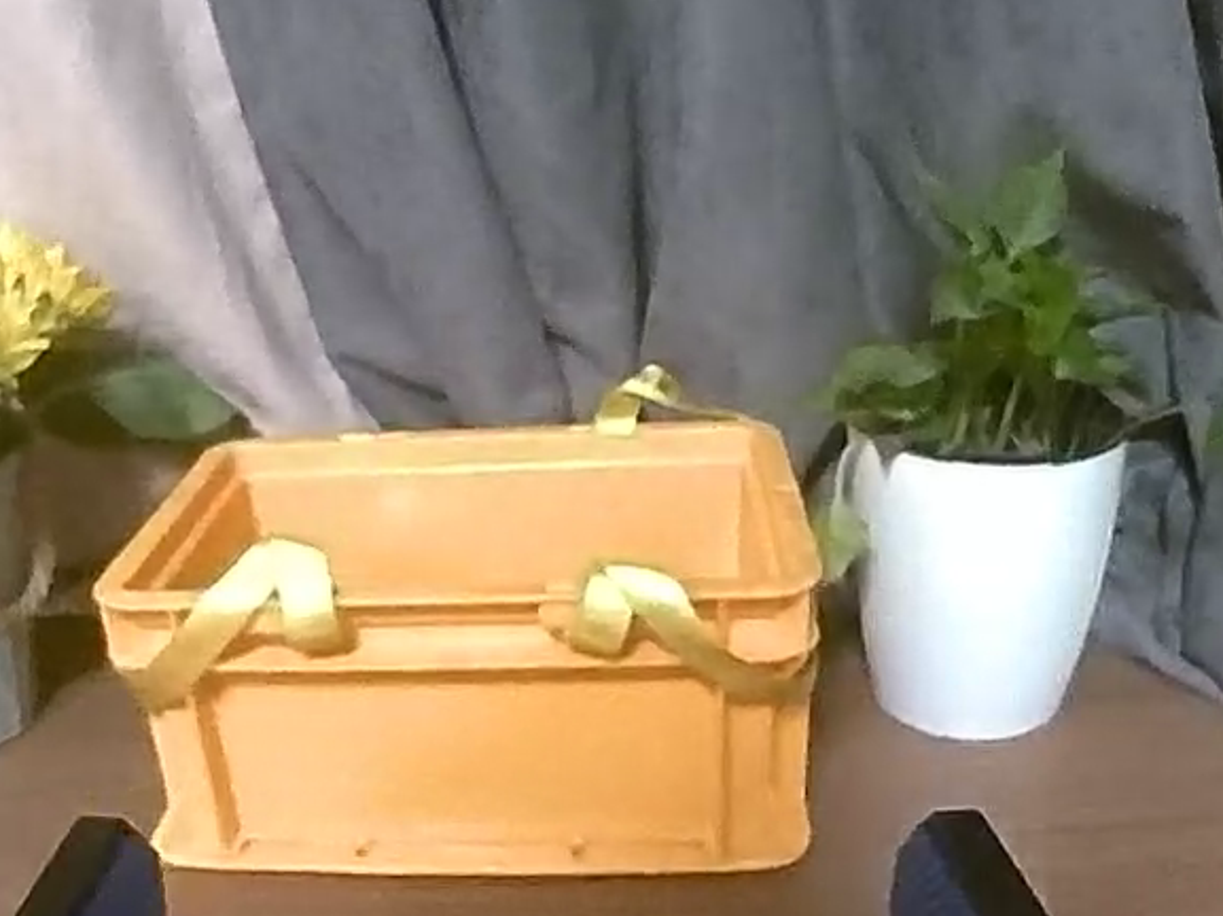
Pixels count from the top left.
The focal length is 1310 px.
If the picture stays fixed, which way must the frame move to put the white potted plant in the centre, left or right? right
As a diptych made by cutting this image in two, which panel omits the white potted plant, right or left? left
